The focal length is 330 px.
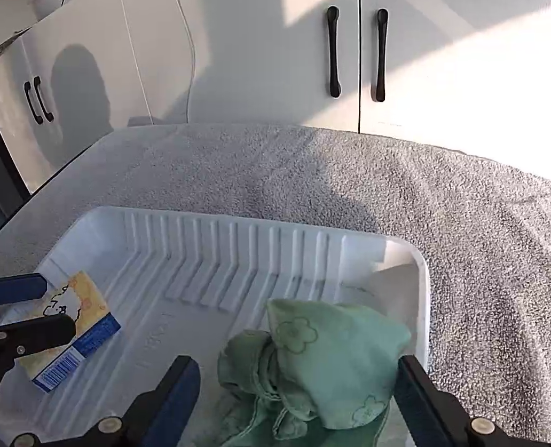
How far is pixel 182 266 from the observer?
0.759ft

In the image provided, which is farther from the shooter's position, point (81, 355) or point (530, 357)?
point (81, 355)

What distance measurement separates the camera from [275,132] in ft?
1.287

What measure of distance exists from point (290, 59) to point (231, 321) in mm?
374

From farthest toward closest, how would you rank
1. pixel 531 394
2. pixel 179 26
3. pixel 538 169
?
pixel 179 26 > pixel 538 169 > pixel 531 394

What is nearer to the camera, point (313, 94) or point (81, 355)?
point (81, 355)

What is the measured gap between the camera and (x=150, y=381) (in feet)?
0.536

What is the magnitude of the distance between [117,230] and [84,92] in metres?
0.526

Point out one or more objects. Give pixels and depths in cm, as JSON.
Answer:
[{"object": "green cloth", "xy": [321, 375], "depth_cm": 9.1}]

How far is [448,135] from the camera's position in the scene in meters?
0.398

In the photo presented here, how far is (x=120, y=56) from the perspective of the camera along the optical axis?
50.2 cm

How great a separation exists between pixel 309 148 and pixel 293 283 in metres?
0.189

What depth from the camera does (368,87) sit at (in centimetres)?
40.6

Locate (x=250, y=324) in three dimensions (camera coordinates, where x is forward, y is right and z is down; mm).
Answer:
(187, -15, 59)

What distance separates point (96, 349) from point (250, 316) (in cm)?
10.6

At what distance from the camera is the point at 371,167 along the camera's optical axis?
312 millimetres

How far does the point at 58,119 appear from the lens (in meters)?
0.664

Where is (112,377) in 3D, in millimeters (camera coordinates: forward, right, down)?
(166, -102, 89)
